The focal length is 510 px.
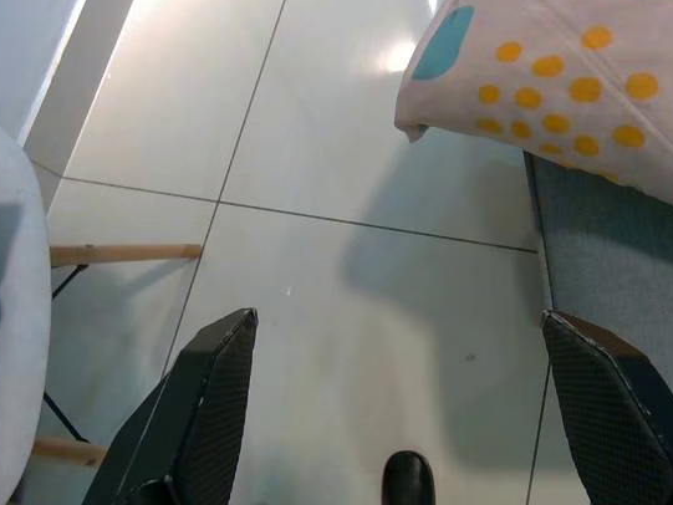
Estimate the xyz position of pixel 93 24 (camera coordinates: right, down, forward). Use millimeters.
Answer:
(-468, -441, 1003)

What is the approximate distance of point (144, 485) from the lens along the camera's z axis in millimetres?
66

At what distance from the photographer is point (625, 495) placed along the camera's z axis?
0.247 feet

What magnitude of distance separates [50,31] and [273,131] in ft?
1.464

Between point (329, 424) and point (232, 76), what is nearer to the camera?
point (329, 424)

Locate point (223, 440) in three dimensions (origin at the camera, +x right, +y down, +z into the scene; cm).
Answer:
(-1.9, 3.3, 8.7)

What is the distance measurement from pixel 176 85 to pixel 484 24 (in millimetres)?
791

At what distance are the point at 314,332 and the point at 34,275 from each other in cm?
40.5

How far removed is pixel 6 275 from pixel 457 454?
55.9 cm

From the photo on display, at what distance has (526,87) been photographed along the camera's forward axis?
31.1 centimetres

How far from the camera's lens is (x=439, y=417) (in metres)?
0.685

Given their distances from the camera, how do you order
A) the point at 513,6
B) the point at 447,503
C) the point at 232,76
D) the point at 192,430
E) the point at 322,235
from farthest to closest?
the point at 232,76 → the point at 322,235 → the point at 447,503 → the point at 513,6 → the point at 192,430

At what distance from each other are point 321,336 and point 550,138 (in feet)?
1.707

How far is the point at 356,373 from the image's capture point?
73.8cm

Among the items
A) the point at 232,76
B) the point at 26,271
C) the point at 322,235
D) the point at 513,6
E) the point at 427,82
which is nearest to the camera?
the point at 513,6

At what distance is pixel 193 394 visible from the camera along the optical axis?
79mm

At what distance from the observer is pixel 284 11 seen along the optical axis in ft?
3.133

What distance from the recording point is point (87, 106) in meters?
1.020

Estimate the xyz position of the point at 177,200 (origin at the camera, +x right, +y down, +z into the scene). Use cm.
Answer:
(-28.2, -9.2, 91.7)

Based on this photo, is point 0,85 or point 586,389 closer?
point 586,389

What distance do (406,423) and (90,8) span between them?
37.52 inches

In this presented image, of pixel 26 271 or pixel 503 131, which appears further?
pixel 26 271

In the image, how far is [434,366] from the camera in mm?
706
